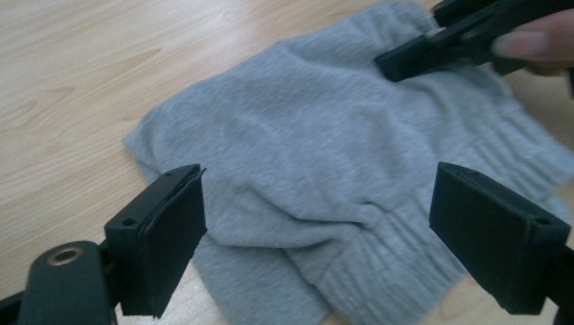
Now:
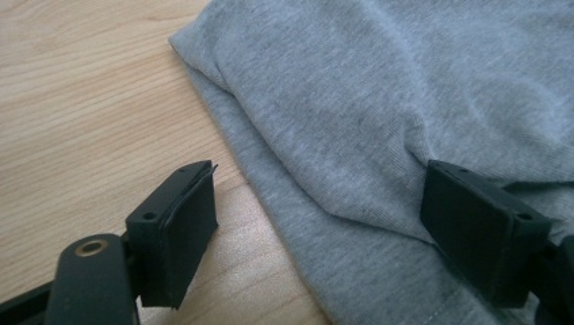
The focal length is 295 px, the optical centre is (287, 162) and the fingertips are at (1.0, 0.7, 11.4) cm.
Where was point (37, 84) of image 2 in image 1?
[52, 176]
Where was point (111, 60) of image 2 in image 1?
[100, 153]
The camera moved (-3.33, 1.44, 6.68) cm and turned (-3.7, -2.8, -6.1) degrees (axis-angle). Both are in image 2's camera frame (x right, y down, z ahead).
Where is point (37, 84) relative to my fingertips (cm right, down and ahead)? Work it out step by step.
Match in image 1: (52, 176)
Lens distortion: small
With the camera's turn undone = (52, 176) rotated by (3.7, 2.8, 6.1) degrees = (75, 133)
Disparity in y = 133 - 84 = 49 px
Pixels from centre = 133 - 162 = -29 px
Depth = (focal length * move down - pixels from centre * move ahead) / disparity = (295 * 1.44 - (-29) * 6.68) / 49 = (424.8 - (-193.72)) / 49 = 618.52 / 49 = 12.6 cm
Right of the camera = (x - centre x) * depth / focal length = (37 - 287) * 12.6 / 295 = -10.7 cm
Down from the camera = (y - centre y) * depth / focal length = (84 - 162) * 12.6 / 295 = -3.3 cm
From the fingertips = (right, down, depth) - fingertips = (-10.7, -3.3, 12.6) - (1.0, 0.7, 11.4) = (-11.7, -4.0, 1.2) cm
If I closed now, would that point be between the fingertips? no
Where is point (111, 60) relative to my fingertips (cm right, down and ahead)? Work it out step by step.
Match in image 1: (100, 153)
Lens distortion: small
With the camera's turn undone = (100, 153) rotated by (3.7, 2.8, 6.1) degrees = (121, 116)
Disparity in y = 116 - 60 = 56 px
Pixels from centre = 116 - 162 = -46 px
Depth = (focal length * move down - pixels from centre * move ahead) / disparity = (295 * 1.44 - (-46) * 6.68) / 56 = (424.8 - (-307.28)) / 56 = 732.08 / 56 = 13.1 cm
Right of the camera = (x - centre x) * depth / focal length = (111 - 287) * 13.1 / 295 = -7.8 cm
Down from the camera = (y - centre y) * depth / focal length = (60 - 162) * 13.1 / 295 = -4.5 cm
From the fingertips = (right, down, depth) - fingertips = (-7.8, -4.5, 13.1) - (1.0, 0.7, 11.4) = (-8.8, -5.2, 1.7) cm
If I closed now, would that point be between the fingertips? no
